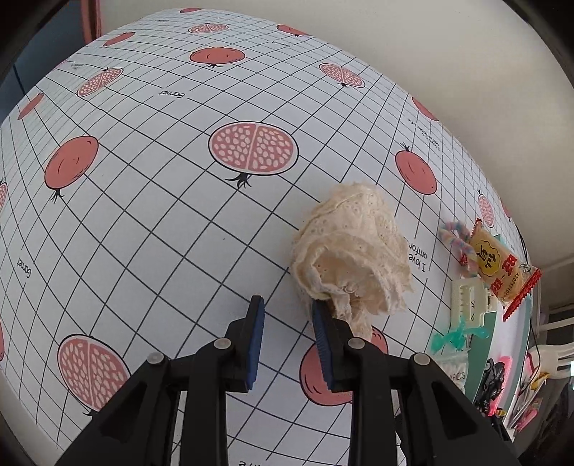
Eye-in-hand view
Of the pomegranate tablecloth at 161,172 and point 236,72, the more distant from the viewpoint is point 236,72.
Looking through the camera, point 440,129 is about 27.6 cm away.
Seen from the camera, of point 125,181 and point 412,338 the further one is point 412,338.
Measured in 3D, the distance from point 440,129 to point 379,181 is 25.1 cm.
